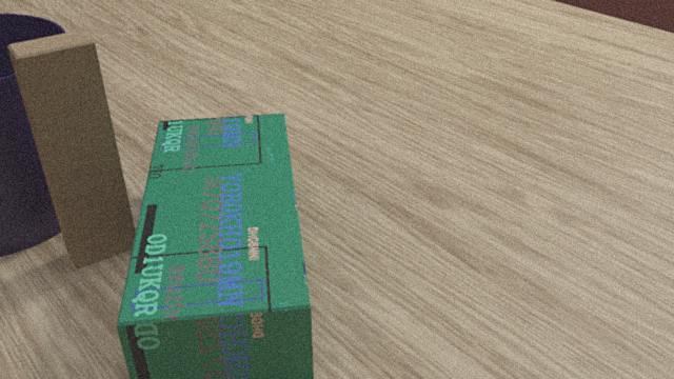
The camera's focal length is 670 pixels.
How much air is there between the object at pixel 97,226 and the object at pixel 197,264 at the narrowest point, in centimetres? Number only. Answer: 0.9
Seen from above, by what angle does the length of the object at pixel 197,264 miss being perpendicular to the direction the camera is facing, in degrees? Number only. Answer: 83
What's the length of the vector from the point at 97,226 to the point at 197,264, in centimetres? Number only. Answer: 7.0
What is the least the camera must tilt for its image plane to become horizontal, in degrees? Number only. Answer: 57
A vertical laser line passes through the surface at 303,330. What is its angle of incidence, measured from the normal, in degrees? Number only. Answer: 90
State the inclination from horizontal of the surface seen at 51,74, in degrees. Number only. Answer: 90
